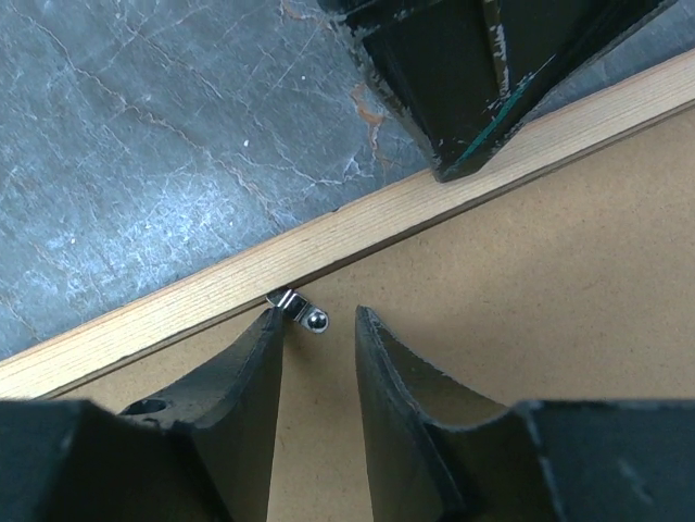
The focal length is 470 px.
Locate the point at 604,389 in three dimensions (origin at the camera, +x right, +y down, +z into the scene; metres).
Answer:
(0.084, 0.042, 0.158)

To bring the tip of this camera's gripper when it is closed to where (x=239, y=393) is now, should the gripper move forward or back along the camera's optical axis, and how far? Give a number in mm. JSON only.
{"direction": "back", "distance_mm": 70}

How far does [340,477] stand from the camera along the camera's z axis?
0.15m

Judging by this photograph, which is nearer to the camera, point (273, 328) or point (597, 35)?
point (597, 35)

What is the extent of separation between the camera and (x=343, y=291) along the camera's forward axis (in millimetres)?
156

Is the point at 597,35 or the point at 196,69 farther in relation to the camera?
the point at 196,69

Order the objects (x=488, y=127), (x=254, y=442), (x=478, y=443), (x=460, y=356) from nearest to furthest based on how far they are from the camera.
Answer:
(x=478, y=443) → (x=254, y=442) → (x=488, y=127) → (x=460, y=356)

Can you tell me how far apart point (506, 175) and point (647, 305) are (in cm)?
6.6

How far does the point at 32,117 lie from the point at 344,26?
0.14 meters

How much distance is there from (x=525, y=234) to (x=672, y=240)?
0.165ft

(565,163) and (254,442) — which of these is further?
(565,163)

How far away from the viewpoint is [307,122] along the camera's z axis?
0.17 m

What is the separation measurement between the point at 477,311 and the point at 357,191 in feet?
0.19

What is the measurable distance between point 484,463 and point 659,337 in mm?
150

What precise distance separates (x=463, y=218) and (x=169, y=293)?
3.87 inches

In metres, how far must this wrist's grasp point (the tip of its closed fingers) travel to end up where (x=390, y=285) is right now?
0.03

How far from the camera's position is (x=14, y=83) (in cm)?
16.3

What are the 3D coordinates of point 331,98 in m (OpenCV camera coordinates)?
(-0.006, -0.059, 0.170)

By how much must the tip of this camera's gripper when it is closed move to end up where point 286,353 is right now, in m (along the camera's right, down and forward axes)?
(-0.011, 0.013, 0.004)

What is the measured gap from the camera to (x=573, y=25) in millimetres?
95

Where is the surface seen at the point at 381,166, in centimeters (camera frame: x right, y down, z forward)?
(1.2, -3.4, 16.9)

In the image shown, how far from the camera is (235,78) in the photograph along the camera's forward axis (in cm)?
16.8

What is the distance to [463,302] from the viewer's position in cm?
15.7

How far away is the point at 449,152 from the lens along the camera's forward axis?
0.12 m

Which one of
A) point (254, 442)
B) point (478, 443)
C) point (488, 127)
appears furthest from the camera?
point (488, 127)

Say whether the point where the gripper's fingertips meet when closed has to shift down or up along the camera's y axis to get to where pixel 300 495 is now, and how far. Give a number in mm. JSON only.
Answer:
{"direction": "down", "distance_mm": 58}

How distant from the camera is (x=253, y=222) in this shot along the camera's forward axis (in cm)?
16.5
